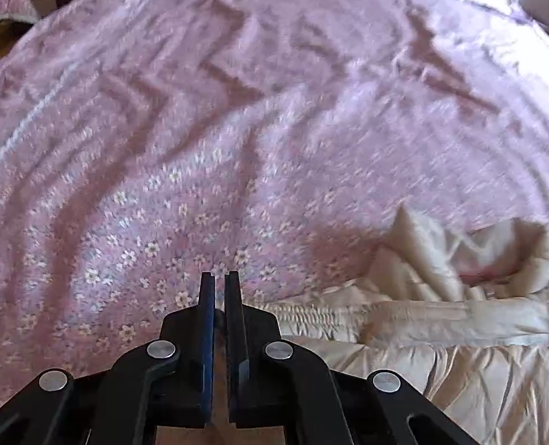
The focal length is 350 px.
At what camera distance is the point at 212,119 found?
34.3cm

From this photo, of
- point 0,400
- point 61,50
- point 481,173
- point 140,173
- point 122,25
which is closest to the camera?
point 0,400

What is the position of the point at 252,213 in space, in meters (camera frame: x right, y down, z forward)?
(-0.017, -0.007, 0.273)

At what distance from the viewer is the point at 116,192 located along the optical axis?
25.6 centimetres

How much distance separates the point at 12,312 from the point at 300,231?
0.229m

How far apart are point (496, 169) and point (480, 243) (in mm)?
159

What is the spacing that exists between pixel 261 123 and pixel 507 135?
34.4 centimetres

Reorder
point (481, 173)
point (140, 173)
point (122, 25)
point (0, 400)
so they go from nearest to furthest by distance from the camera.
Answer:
1. point (0, 400)
2. point (140, 173)
3. point (481, 173)
4. point (122, 25)

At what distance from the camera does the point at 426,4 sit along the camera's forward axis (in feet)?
2.467

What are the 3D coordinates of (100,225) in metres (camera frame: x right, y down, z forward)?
(-0.130, 0.004, 0.237)

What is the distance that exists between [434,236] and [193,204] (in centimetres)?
18.8

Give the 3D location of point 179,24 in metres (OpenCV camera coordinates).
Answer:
(-0.163, -0.359, 0.537)

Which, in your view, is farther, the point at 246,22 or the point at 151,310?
the point at 246,22

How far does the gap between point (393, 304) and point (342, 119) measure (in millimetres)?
237

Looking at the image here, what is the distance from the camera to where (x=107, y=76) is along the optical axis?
41.2 centimetres

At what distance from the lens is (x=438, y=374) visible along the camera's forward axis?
16.9 centimetres

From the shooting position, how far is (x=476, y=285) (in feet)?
0.749

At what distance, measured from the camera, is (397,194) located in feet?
1.012

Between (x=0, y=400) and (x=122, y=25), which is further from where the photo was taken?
(x=122, y=25)

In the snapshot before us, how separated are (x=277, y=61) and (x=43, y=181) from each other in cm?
34.0

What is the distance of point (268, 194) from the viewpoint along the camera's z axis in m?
0.288

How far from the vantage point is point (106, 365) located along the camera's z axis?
0.184 meters

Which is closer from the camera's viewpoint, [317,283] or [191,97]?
[317,283]
